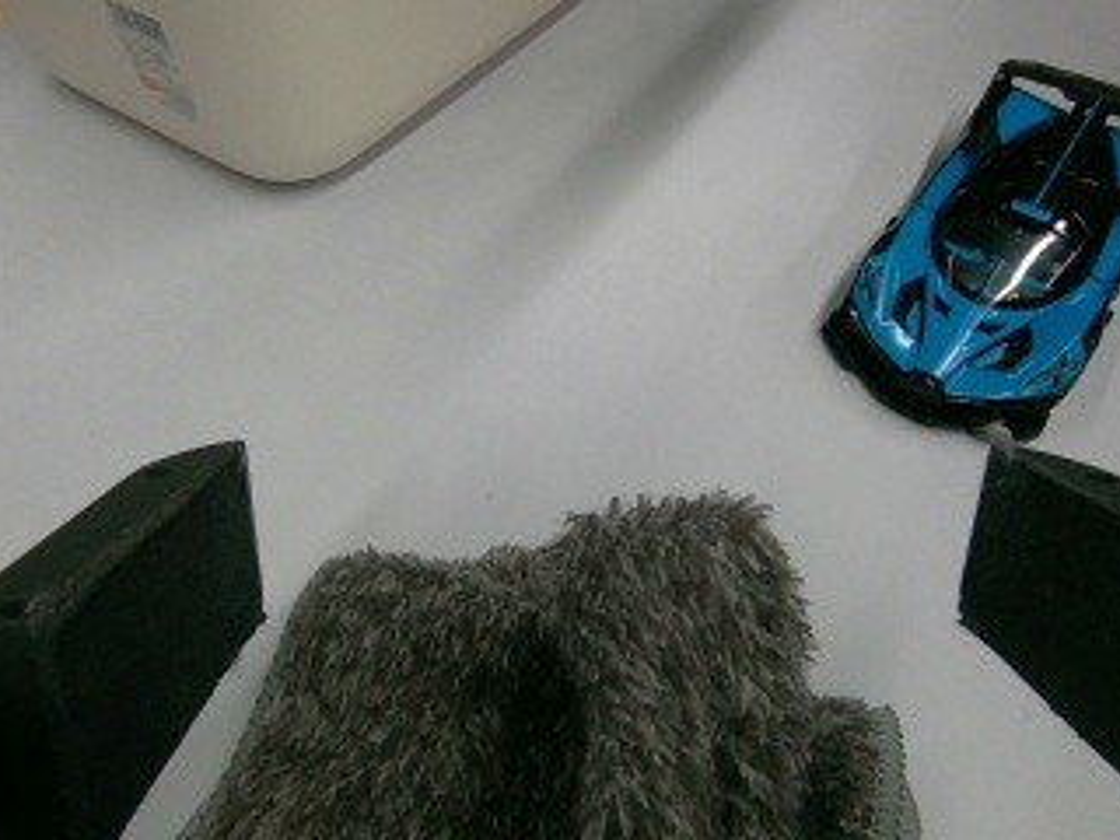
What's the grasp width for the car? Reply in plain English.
Maybe 64 mm.

